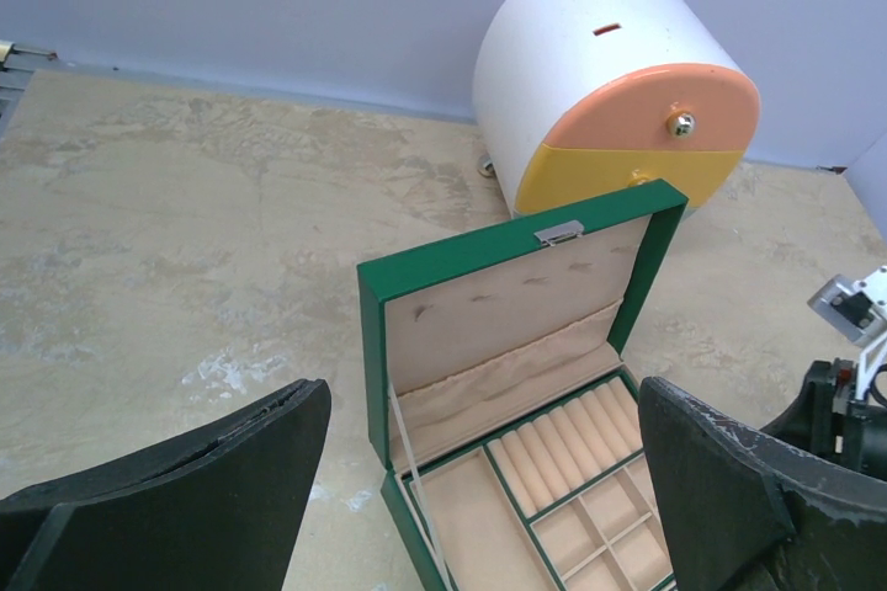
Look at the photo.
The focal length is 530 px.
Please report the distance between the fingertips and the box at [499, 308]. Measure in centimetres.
20.1 cm
